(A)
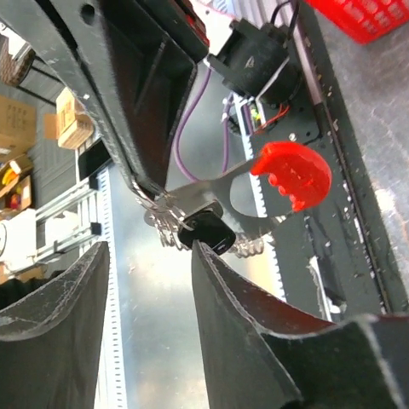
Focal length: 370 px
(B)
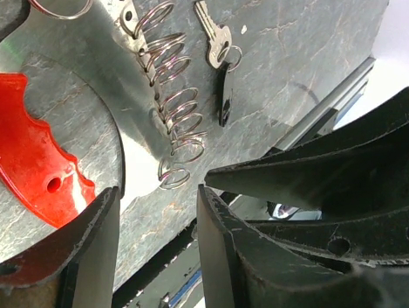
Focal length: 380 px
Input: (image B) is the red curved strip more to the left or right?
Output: left
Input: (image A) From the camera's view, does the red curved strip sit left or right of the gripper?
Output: right
